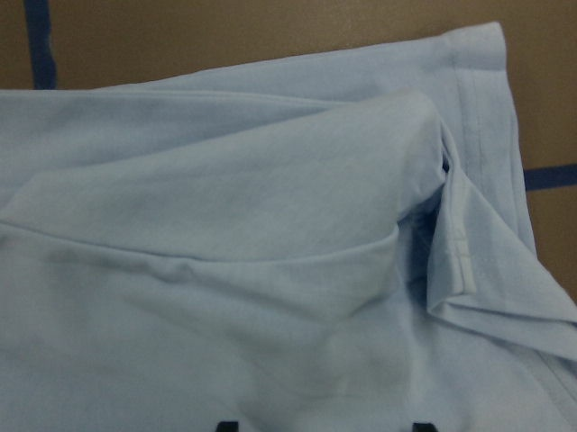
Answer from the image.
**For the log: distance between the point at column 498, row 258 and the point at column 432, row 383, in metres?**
0.060 metres.

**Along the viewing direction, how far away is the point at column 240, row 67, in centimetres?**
18.0 centimetres.

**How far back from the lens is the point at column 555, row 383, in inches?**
7.0 inches.

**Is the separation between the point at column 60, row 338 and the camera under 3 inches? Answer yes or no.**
No.

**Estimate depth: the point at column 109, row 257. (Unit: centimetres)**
16.5 centimetres.

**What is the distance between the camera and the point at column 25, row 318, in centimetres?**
16.4 centimetres.

